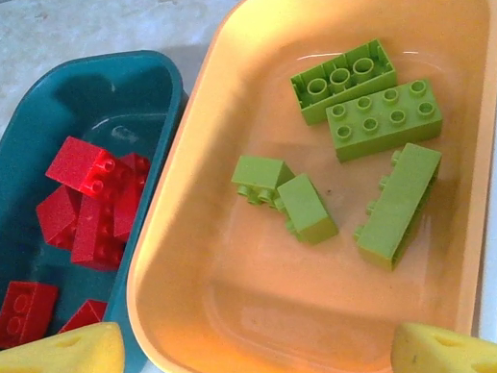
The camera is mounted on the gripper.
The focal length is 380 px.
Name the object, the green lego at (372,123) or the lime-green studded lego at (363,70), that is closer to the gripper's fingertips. The green lego.
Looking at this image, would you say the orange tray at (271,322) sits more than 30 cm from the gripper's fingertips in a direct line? No.
